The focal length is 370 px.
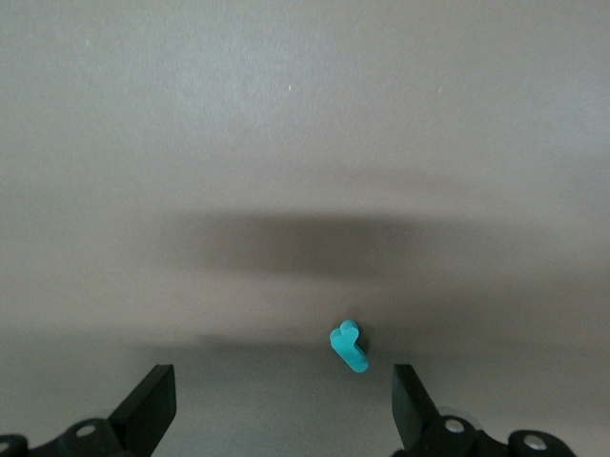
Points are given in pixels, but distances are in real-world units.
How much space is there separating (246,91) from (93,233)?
0.100 meters

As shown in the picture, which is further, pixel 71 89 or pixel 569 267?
pixel 569 267

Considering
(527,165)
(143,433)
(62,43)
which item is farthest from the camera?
(527,165)

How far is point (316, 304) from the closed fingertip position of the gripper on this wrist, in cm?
4.0

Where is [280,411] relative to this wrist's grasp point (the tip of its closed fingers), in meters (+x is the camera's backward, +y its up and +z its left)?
(-0.037, -0.036, 0.005)

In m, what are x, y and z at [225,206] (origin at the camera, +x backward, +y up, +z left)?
(-0.178, 0.013, 0.040)

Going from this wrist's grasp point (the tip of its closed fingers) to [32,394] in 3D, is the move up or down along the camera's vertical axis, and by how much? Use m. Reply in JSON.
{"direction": "down", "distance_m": 0.022}

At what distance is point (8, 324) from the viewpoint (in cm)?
18.4

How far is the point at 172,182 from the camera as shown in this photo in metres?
0.175

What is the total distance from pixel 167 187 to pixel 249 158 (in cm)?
4.1

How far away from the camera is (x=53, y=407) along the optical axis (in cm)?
19.3

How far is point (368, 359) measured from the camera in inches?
7.81

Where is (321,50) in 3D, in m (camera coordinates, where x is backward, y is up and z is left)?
(-0.167, 0.082, -0.006)

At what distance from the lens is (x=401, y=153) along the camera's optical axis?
17.8cm

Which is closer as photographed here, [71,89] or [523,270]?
[71,89]

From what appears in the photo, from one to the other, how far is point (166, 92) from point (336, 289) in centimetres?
12.4

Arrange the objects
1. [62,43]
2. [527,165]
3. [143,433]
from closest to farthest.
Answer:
[143,433] < [62,43] < [527,165]

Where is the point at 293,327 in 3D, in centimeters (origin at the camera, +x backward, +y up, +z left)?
(-19.2, -5.0, 0.8)

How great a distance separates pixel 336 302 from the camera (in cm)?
19.1

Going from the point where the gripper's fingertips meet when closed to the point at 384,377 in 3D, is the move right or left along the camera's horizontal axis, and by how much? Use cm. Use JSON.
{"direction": "right", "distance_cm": 5.2}

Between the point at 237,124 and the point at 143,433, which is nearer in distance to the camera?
the point at 143,433

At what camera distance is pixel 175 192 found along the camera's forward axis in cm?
17.6

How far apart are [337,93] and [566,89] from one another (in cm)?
11.0

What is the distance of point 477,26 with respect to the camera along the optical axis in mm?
168

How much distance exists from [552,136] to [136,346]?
234 millimetres

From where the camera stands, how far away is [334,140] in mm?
175

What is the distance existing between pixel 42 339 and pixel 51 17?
15.2 centimetres
